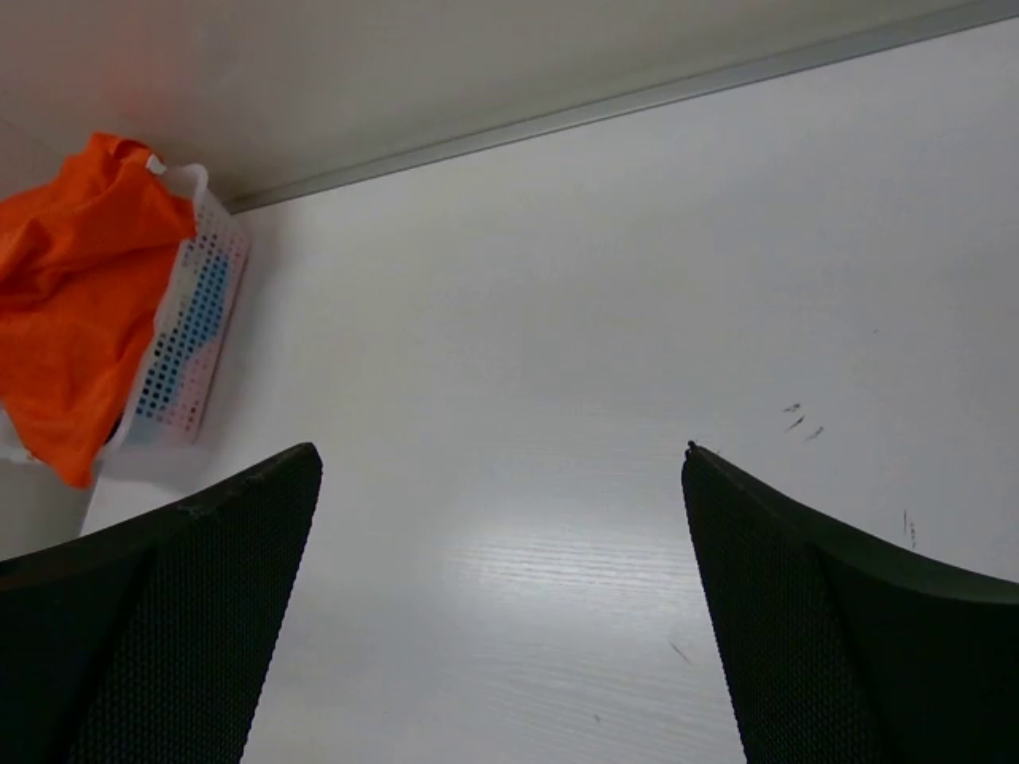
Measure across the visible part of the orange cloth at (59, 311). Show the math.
Real span ≈ 32.9 cm
Edge pixels: (14, 423), (129, 140)
Span in pixels = √((129 - 14)² + (423 - 140)²) = 305 px
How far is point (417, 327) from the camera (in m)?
0.604
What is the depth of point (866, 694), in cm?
7.0
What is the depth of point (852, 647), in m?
0.073
